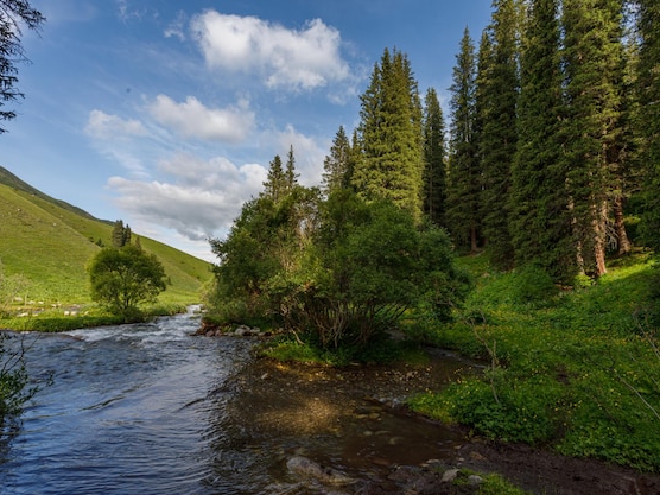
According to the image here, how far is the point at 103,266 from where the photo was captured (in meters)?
34.6

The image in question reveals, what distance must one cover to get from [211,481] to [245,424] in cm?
294

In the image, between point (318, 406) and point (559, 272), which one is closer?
point (318, 406)

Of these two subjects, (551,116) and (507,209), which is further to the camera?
(507,209)

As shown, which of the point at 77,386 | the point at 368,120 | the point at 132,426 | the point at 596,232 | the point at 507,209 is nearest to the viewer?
the point at 132,426

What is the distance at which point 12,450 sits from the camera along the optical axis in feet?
24.6

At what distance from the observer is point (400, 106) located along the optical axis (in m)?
42.3

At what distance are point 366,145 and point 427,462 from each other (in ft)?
132

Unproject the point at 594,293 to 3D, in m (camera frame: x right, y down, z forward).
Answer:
(15.88, 2.79, 21.53)

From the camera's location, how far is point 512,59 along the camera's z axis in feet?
131

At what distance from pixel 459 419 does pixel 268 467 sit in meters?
5.15

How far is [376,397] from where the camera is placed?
38.4ft

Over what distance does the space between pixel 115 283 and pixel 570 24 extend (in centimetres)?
4429

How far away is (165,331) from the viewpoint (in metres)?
29.8

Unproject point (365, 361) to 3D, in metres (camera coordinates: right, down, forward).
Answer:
(1.57, 5.19, 15.94)

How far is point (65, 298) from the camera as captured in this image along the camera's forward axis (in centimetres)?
4943

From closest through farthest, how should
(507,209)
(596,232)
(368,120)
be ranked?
1. (596,232)
2. (507,209)
3. (368,120)

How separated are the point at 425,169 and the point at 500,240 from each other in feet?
75.8

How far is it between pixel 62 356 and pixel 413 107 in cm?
5318

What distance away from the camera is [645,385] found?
9.70 metres

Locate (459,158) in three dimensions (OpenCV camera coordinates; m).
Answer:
(16.57, -11.40, 45.17)

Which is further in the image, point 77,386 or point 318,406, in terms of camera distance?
point 77,386

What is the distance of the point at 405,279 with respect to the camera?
13938 mm
